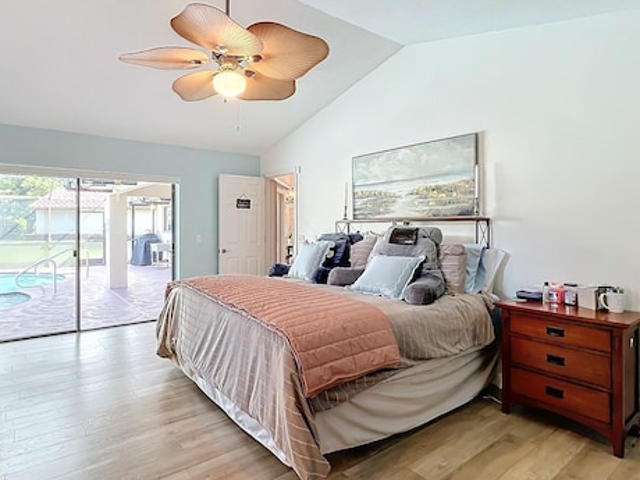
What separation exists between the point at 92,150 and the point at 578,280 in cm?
513

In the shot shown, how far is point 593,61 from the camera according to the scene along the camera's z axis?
2835mm

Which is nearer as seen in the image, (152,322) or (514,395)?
(514,395)

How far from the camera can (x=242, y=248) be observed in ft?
19.6

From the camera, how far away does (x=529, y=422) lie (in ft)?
9.10

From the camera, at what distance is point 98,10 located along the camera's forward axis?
105 inches

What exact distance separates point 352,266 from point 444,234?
913 mm

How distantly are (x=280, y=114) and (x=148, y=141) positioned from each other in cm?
182

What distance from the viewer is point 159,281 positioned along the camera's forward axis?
733cm

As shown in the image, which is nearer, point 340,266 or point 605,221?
point 605,221

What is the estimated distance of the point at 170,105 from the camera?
418 centimetres

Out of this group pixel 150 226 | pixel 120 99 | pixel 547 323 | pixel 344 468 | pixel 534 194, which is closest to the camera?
pixel 344 468

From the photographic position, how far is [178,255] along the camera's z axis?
17.6 ft

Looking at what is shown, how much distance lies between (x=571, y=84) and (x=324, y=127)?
8.95ft

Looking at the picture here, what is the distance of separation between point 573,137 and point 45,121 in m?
5.08

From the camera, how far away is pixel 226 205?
574 centimetres

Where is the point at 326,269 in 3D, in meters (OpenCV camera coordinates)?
(0.04, 0.28, 3.85)

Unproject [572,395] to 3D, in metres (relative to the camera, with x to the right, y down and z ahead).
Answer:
(1.54, 0.96, 2.58)

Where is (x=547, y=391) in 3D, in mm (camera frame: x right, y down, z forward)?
(1451, 976, 2690)

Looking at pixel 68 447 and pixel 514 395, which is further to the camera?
pixel 514 395

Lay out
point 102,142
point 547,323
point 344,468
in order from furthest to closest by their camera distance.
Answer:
point 102,142
point 547,323
point 344,468

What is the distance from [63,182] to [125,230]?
2028 millimetres

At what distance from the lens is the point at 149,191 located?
6.27m
